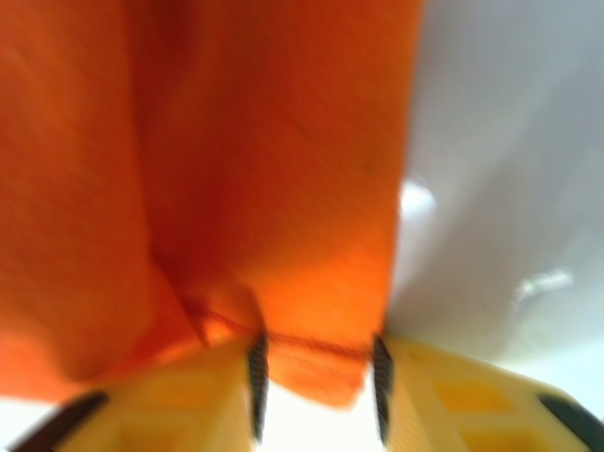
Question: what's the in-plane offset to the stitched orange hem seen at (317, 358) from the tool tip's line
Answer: left 0.1 cm / down 0.5 cm

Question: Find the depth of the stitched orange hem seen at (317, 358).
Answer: 10.0 cm

